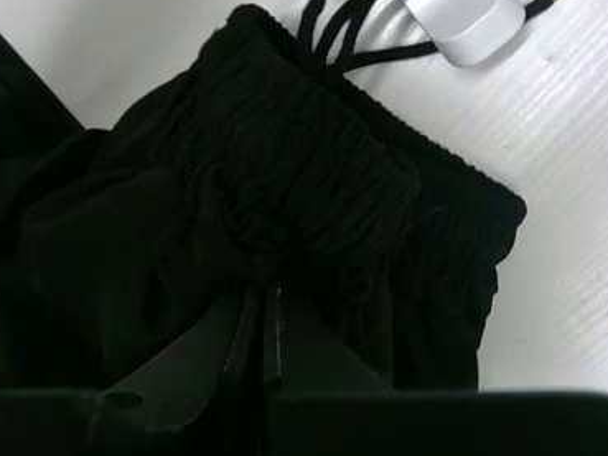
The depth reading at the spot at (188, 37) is 0.268 m.
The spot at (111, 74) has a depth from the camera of 0.283 m.
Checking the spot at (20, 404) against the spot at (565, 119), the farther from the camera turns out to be the spot at (565, 119).
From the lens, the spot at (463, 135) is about 0.246 m away.
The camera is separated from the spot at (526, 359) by 0.261 m.
